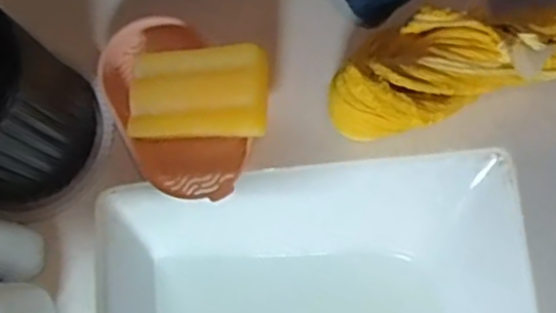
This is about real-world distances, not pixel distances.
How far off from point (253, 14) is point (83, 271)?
9.87 inches

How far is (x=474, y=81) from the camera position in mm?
495

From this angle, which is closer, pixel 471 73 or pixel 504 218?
pixel 471 73

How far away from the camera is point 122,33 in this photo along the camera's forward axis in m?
0.58

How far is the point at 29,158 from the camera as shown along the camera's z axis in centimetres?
49.0

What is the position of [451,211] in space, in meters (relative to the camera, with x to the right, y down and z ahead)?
(0.146, 0.046, 0.575)

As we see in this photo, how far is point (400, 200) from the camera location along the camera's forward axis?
1.920 feet

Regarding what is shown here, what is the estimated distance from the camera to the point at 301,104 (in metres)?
0.59

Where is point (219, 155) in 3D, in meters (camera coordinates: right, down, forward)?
(-0.045, 0.000, 0.564)

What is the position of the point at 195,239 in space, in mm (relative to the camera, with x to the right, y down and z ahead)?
(-71, 73, 623)

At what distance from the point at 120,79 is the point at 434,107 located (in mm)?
249

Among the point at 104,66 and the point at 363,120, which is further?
the point at 104,66

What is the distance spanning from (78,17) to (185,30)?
0.11 m

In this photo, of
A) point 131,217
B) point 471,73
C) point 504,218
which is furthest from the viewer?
point 131,217

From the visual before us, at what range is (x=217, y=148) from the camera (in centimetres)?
56.2

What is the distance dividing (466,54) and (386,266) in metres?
0.21

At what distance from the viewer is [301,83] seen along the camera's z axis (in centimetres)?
59.5

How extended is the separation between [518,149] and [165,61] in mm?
278

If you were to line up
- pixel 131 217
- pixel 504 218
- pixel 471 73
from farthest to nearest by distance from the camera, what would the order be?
pixel 131 217, pixel 504 218, pixel 471 73

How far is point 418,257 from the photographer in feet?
1.98

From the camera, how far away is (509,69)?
49.2 cm

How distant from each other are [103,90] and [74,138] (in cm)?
6.2

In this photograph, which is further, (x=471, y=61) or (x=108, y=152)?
(x=108, y=152)
